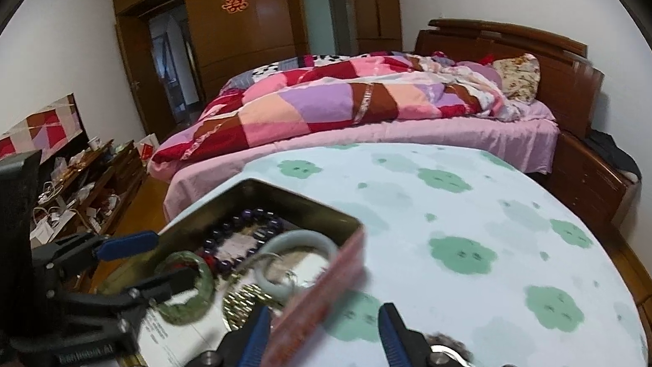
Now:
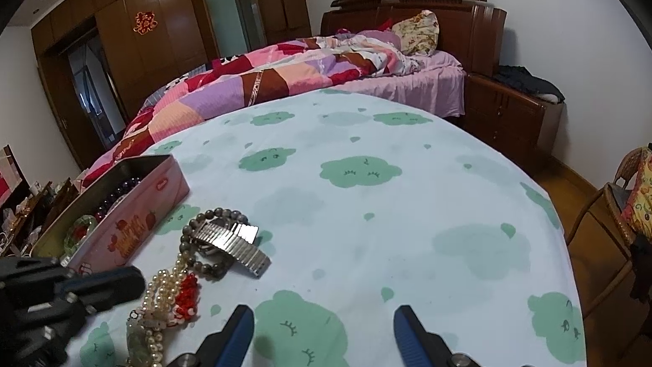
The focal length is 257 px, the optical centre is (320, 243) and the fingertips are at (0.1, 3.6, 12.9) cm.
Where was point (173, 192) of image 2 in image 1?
[352, 270]
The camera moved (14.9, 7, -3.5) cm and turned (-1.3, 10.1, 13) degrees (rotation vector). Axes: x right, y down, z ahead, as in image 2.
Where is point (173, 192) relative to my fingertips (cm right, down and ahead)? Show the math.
In image 1: (352, 270)
Lens distortion: too large to triangulate
Depth ~ 23.4 cm
Right of the camera ~ -15.4 cm
Down from the camera ~ -5.4 cm
From the fingertips = (right, down, depth) - fingertips = (-15.4, -5.4, 23.4) - (0.1, 3.6, 12.9) = (-15.5, -9.0, 10.5) cm
Between the fingers? no
